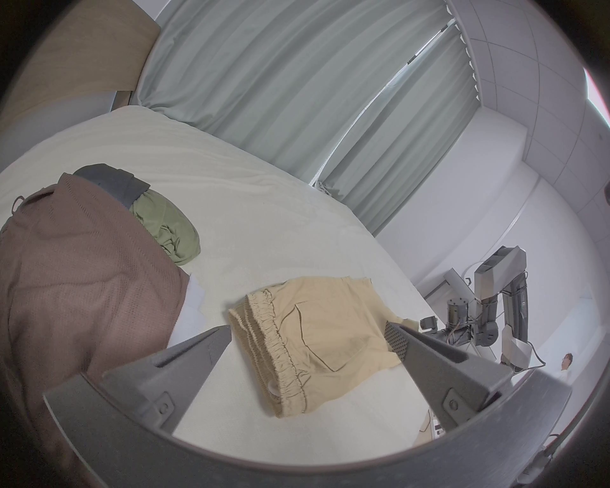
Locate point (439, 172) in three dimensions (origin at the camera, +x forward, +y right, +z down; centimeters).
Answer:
(167.3, 176.8, -93.8)

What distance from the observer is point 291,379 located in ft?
0.491

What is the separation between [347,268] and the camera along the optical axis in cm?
54.6

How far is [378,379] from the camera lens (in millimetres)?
257

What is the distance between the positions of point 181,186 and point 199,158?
0.802 feet

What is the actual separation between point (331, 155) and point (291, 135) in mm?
390

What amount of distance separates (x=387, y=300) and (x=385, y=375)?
1.046ft

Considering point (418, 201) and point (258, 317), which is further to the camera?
point (418, 201)

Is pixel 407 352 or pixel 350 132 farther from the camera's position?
pixel 350 132

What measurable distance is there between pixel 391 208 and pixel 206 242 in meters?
2.237

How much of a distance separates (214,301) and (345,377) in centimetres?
21.0

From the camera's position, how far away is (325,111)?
0.973 metres

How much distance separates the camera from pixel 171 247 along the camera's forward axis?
7.71 inches

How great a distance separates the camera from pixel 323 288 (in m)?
0.318

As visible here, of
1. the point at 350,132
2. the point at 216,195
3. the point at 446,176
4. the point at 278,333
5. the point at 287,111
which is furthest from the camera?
the point at 446,176

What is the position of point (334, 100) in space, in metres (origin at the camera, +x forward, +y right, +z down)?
(0.925, 0.206, -1.012)

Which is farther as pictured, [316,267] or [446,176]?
[446,176]

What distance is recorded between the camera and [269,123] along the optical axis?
0.924 meters

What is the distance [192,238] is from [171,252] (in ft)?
0.134

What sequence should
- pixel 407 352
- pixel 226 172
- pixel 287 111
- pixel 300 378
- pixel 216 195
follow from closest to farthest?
pixel 407 352 → pixel 300 378 → pixel 216 195 → pixel 226 172 → pixel 287 111

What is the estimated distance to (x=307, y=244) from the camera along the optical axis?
0.501 meters

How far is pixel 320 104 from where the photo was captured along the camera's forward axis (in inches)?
36.42

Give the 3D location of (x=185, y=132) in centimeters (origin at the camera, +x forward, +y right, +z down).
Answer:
(60.0, -58.8, -55.3)
